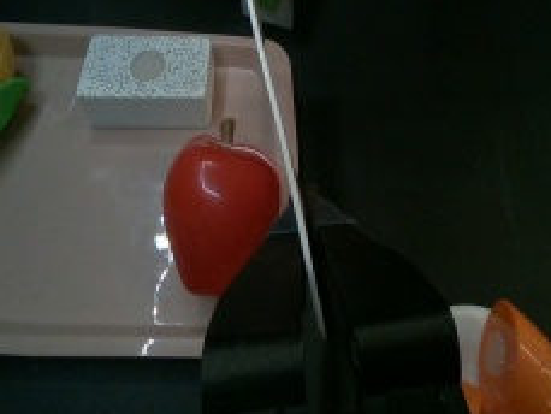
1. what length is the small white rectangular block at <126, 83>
7.6 cm
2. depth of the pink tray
20.1 cm
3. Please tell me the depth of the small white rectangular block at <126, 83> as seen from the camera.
22.0 cm
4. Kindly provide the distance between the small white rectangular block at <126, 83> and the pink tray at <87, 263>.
7.9 cm
